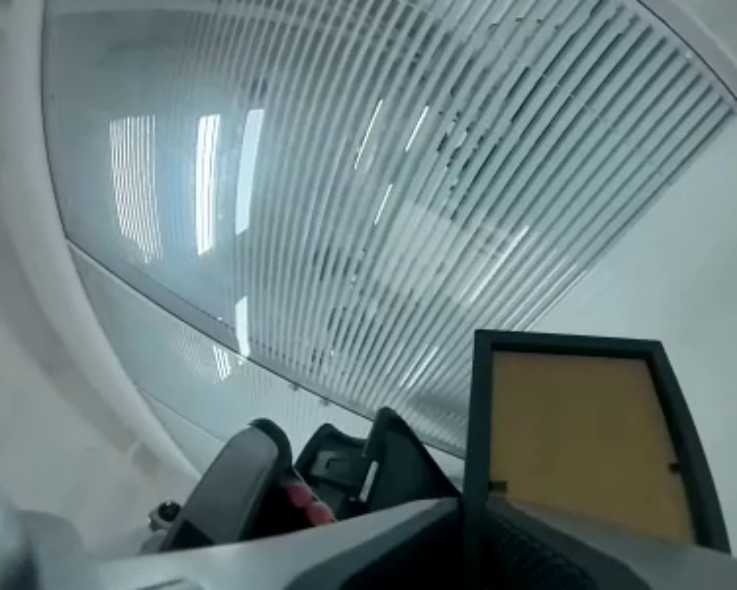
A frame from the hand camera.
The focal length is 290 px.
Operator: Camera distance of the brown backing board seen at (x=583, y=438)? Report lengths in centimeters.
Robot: 8.9cm
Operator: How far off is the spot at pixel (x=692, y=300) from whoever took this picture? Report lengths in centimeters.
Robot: 16.6cm
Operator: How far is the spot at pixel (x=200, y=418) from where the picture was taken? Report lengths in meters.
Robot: 1.741m
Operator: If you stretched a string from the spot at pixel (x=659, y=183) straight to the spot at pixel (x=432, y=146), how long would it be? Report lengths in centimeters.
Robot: 35.0cm
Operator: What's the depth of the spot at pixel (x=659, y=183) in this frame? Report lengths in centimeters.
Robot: 28.8cm
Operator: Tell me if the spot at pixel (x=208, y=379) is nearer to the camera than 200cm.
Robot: yes
